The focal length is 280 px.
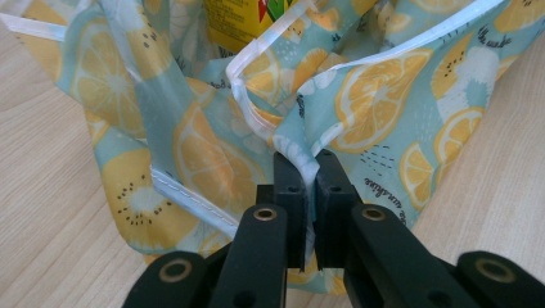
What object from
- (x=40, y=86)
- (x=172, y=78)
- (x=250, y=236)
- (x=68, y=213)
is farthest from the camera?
(x=40, y=86)

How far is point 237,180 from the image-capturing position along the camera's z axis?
121 millimetres

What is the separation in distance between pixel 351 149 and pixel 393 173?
2.6 cm

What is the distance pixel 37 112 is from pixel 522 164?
328mm

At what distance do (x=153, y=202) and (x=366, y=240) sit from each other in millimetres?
100

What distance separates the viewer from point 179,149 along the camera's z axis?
0.345ft

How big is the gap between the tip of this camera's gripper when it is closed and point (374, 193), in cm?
4.2

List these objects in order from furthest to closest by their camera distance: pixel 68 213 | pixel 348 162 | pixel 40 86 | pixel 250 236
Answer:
pixel 40 86, pixel 68 213, pixel 348 162, pixel 250 236

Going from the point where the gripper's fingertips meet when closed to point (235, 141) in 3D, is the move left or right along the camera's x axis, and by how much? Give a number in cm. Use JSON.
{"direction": "left", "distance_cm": 2.7}

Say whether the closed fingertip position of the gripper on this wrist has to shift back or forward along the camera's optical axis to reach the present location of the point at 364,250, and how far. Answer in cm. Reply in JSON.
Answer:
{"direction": "back", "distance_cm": 5.0}

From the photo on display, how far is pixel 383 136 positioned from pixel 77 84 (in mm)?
141

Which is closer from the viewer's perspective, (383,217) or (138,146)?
(383,217)

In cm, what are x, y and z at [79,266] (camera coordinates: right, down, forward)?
(-10.7, 6.2, 15.3)

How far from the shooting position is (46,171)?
0.177 metres

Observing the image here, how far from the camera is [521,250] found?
0.157 metres

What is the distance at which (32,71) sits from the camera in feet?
0.691

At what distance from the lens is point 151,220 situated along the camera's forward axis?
0.411 feet

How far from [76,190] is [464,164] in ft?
0.808

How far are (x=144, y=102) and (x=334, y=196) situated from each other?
7.1cm

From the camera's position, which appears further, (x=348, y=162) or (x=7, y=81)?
(x=7, y=81)

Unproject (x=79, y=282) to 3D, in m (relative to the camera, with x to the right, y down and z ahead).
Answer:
(-0.105, 0.070, 0.150)

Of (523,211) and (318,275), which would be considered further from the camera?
(523,211)

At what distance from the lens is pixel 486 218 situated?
0.541ft

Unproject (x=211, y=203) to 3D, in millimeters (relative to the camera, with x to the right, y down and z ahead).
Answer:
(-25, 20, 114)

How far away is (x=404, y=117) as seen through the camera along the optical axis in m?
0.133

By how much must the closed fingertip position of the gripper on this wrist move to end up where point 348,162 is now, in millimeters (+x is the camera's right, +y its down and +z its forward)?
(26, -4, 15)

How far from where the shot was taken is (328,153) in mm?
103
